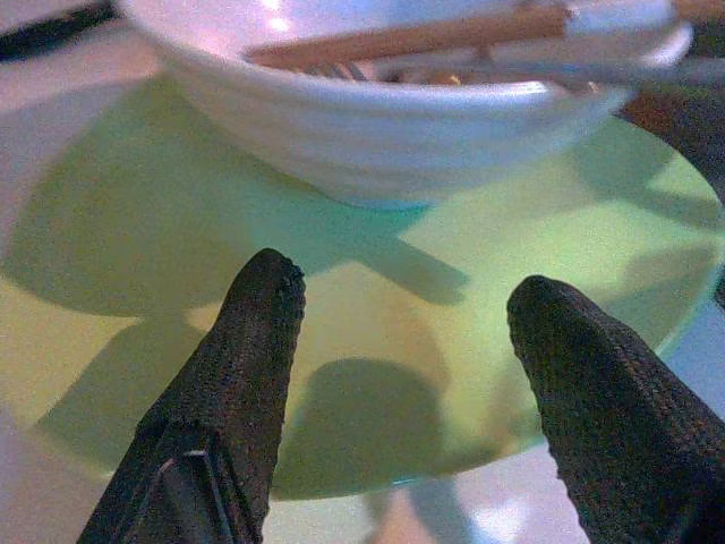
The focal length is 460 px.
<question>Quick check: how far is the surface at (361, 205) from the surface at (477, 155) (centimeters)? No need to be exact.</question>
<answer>6</answer>
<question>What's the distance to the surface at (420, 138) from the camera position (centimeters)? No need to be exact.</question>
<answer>9</answer>
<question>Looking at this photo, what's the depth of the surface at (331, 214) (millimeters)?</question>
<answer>153</answer>
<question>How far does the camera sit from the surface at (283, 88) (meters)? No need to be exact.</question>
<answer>0.08</answer>
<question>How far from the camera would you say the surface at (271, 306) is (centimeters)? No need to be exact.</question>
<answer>8</answer>
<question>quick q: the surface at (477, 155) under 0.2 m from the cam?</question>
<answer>Yes.</answer>
